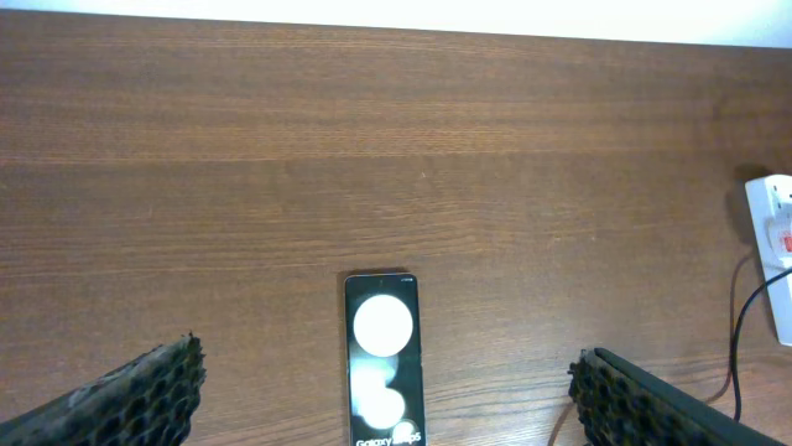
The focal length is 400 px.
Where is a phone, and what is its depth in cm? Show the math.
Location: (380, 295)
Endpoints: (348, 362), (420, 358)
Size in the image = sqrt((420 - 348)**2 + (362 - 358)**2) = 72 px
Real size ~ 6.8 cm
Distance from the camera = focal length * real size / size in the image = 400 * 6.8 / 72 = 37.8 cm
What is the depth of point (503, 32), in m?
0.470
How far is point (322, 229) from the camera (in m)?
0.389
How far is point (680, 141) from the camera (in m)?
0.501
